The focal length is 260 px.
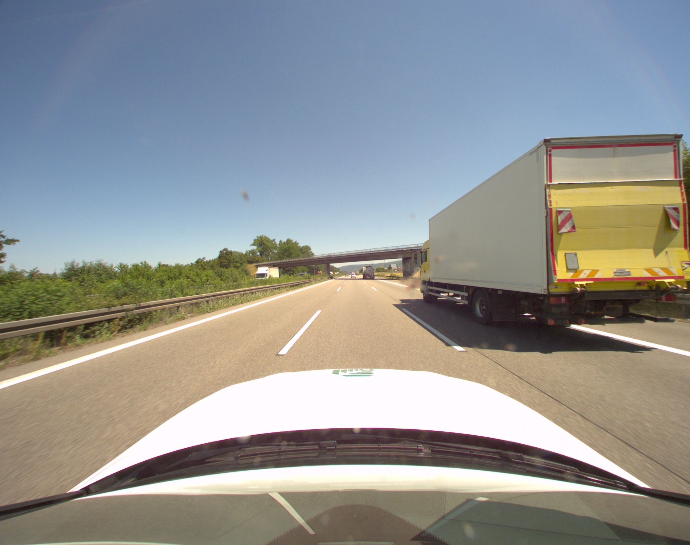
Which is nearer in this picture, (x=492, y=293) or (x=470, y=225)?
(x=492, y=293)

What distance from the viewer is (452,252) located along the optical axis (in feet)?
30.6

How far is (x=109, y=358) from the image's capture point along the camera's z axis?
4.87 metres

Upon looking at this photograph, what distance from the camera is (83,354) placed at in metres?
5.08

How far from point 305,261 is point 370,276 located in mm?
24123

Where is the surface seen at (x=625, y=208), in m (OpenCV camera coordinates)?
(4.03, -0.90, 3.76)

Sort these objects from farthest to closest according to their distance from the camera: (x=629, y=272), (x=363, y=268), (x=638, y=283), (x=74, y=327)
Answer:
(x=363, y=268) → (x=74, y=327) → (x=638, y=283) → (x=629, y=272)

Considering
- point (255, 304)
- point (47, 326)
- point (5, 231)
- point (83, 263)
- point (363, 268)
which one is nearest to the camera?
point (47, 326)

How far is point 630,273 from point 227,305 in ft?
43.6

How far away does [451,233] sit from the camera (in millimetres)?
9374

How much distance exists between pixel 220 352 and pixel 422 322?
18.1 ft

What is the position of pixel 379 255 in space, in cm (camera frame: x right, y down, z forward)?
(719, -383, 6301)

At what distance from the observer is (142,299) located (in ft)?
26.3

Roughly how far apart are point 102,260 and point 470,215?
47.5 meters

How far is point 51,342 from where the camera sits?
5.85 m

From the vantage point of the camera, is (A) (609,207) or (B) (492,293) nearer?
(A) (609,207)

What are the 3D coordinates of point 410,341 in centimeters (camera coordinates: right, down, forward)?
(134, 155, 571)

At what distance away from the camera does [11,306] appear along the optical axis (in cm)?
580

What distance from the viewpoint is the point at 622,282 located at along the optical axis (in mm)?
3738

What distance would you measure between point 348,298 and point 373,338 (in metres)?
10.0

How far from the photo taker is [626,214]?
12.3 feet

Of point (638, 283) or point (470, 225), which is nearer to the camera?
point (638, 283)

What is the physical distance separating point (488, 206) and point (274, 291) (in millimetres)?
16745
